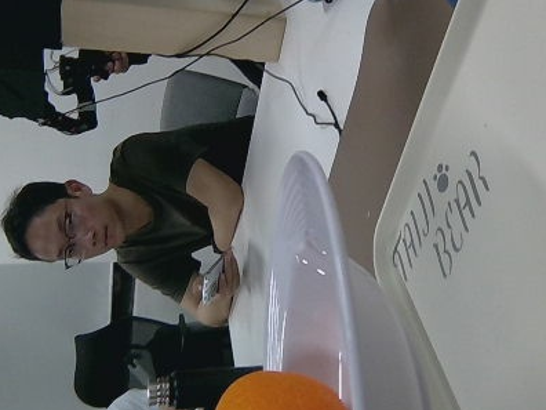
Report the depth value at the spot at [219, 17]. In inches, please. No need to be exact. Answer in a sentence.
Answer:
I'd estimate 44 inches.
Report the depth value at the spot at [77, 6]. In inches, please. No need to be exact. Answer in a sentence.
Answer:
I'd estimate 42 inches.
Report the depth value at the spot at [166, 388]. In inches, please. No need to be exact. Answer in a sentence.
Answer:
I'd estimate 48 inches.
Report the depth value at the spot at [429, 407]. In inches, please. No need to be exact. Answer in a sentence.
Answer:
I'd estimate 7 inches.
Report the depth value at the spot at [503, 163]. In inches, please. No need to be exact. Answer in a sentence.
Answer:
I'd estimate 14 inches.
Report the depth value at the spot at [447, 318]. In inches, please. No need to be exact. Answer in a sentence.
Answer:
I'd estimate 16 inches.
